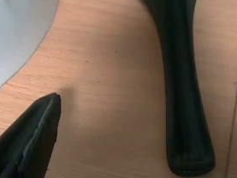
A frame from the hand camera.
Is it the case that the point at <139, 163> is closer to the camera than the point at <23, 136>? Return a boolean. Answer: False
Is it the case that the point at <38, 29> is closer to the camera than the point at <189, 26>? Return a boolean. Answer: False
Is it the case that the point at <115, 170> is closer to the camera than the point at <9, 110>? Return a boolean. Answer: True
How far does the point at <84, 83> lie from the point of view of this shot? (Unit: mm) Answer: 156
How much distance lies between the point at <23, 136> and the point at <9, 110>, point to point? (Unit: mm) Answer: 65
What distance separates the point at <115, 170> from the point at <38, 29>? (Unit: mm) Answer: 99
